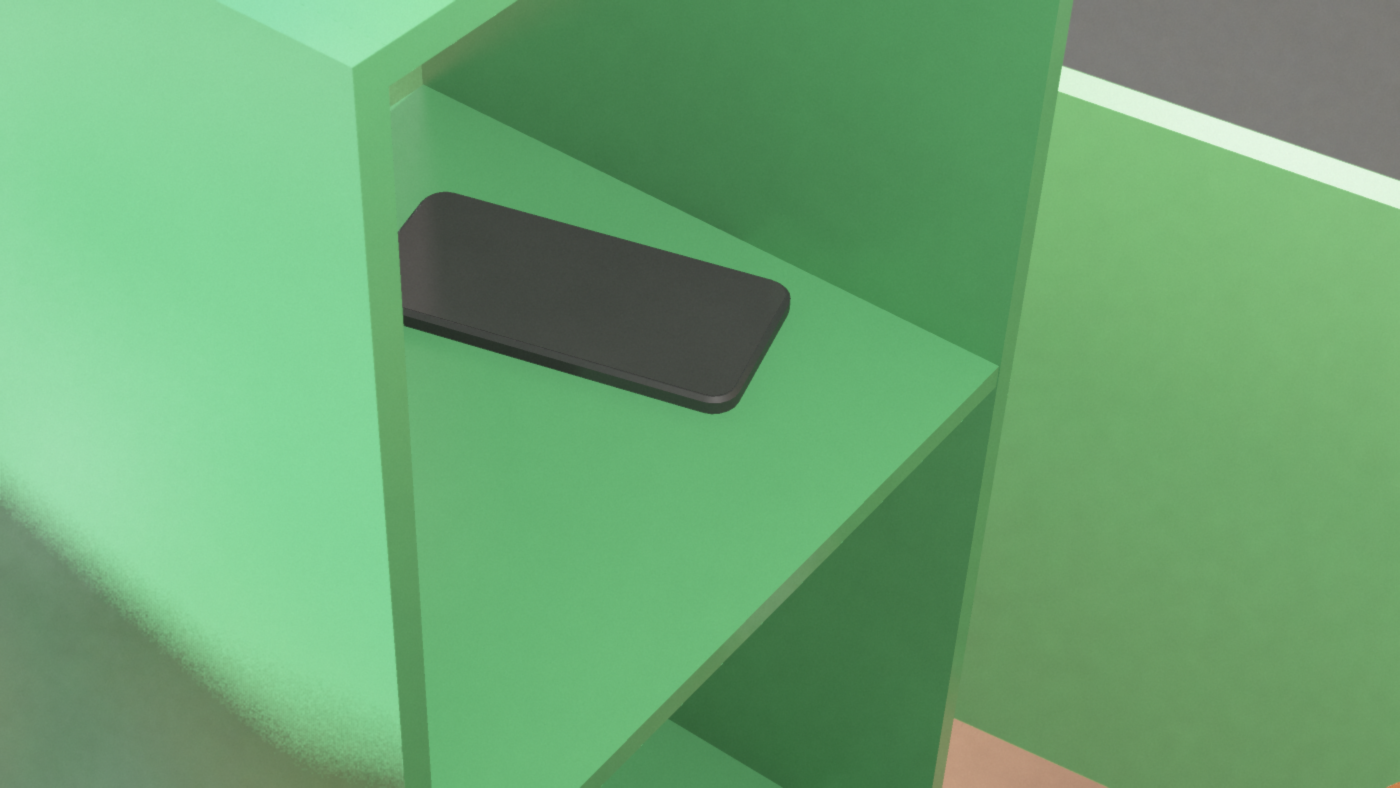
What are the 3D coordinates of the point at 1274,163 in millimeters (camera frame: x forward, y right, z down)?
(1117, 265, -106)

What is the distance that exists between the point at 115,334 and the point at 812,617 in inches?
18.23

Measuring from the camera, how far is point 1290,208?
44.28 inches

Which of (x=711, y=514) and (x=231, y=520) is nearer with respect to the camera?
(x=231, y=520)

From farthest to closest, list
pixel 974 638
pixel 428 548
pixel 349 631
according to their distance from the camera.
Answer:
1. pixel 974 638
2. pixel 428 548
3. pixel 349 631

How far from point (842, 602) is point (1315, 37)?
197.3cm

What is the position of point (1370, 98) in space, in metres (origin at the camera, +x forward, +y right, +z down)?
(2.678, 0.742, -0.327)

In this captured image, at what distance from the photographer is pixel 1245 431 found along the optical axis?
1217 mm

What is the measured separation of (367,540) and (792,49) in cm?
32.3

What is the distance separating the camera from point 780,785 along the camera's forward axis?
1063 mm

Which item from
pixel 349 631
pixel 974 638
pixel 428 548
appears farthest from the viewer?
pixel 974 638

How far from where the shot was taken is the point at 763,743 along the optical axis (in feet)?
3.455

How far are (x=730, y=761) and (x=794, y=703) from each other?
6.5 centimetres

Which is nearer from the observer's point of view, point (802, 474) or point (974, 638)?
point (802, 474)

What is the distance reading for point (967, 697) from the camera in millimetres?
1448

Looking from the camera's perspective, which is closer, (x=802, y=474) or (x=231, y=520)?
(x=231, y=520)

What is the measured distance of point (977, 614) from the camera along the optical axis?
1.400 meters

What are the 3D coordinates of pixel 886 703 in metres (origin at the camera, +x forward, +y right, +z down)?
(0.983, 0.076, 0.126)

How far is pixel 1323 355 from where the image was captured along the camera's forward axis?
1165 mm

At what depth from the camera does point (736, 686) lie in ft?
3.419

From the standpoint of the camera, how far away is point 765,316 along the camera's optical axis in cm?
84.1

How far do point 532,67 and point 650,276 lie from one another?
0.342 ft

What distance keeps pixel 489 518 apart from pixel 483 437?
0.038 m
